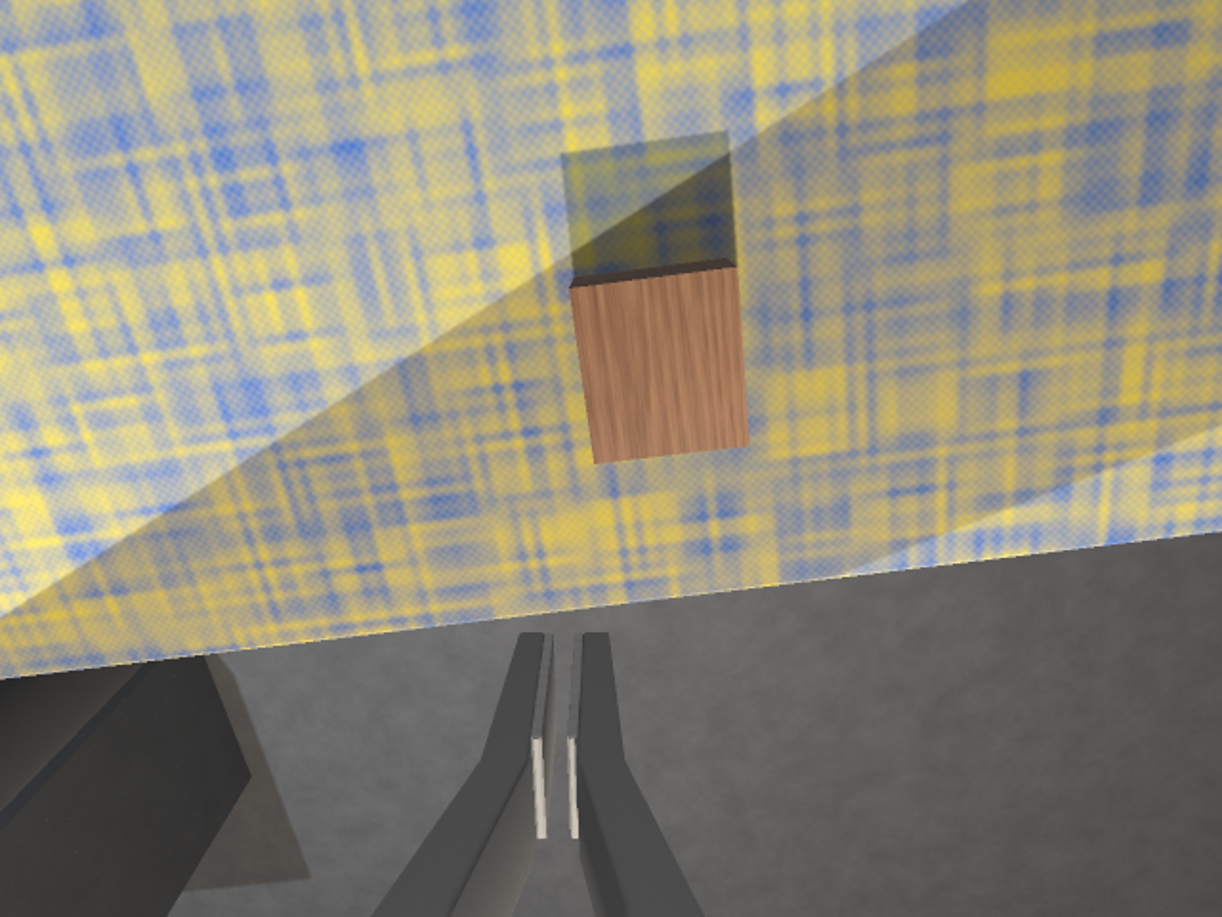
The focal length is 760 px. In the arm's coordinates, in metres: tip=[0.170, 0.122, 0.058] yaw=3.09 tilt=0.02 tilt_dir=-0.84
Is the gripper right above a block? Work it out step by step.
Block: pixel (661, 360)
Going straight down, the gripper lands at: (587, 469)
Gap right in the picture ~ 0.019 m
Gap up in the picture ~ 0.036 m
Picture right, in the arm's axes = (cos(yaw), sin(yaw)) = (cos(3.09), sin(3.09)) = (-0.999, 0.052)
Picture up, in the arm's axes = (-sin(yaw), cos(yaw)) = (-0.052, -0.999)
Move = gap right * picture right + gap up * picture up = 0.019 * (-0.999, 0.052) + 0.036 * (-0.052, -0.999) = (-0.021, -0.035) m
New position = tip + move = (0.170, 0.122) + (-0.021, -0.035) = (0.149, 0.087) m
Distance to move = sqrt((-0.021)**2 + (-0.035)**2) = 0.041 m
Lined up (within 0.02 m)? 0.041 >= 0.02, so no
